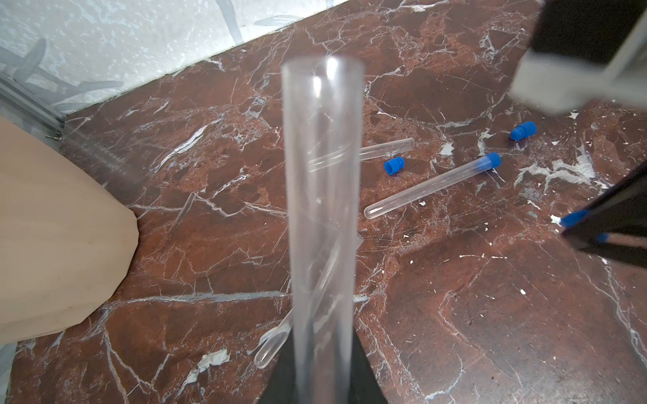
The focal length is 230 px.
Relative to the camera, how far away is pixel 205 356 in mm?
223

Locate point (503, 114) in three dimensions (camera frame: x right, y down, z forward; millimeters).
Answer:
(232, -103, 291)

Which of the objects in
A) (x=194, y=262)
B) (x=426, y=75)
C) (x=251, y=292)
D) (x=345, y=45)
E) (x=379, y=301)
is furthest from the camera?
(x=345, y=45)

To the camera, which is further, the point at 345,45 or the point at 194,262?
the point at 345,45

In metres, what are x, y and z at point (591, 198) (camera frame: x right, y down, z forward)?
(0.277, -0.002, 0.234)

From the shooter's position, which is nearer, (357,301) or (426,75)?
(357,301)

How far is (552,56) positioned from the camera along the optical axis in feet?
0.319

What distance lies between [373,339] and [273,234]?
5.68 inches

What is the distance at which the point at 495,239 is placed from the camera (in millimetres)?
230

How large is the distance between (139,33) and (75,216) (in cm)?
36.9

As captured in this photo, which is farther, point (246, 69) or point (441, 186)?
point (246, 69)

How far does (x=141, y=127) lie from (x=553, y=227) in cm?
57.5

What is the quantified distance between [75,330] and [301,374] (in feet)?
1.109

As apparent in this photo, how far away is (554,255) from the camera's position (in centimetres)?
21.7

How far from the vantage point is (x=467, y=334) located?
7.90 inches

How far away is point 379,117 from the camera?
317mm

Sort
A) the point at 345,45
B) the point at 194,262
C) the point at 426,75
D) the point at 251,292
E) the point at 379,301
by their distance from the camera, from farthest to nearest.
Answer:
the point at 345,45 > the point at 426,75 > the point at 194,262 > the point at 251,292 > the point at 379,301

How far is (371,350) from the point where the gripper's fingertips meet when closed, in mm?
141

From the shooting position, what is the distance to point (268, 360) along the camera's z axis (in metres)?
0.214

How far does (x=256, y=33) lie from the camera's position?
0.462 metres

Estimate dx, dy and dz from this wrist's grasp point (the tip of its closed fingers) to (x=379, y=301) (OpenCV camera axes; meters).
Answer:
(0.055, 0.042, 0.126)

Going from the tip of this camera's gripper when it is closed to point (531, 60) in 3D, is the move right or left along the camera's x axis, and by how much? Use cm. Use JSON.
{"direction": "right", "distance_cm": 9.6}

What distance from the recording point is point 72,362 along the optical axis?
0.780ft

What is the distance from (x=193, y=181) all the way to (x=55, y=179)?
0.129m

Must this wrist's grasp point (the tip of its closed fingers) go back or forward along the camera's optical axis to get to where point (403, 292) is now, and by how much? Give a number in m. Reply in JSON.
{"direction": "forward", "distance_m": 0.126}

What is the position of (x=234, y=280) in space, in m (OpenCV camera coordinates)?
(-0.097, 0.082, 0.250)

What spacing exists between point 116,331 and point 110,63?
448mm
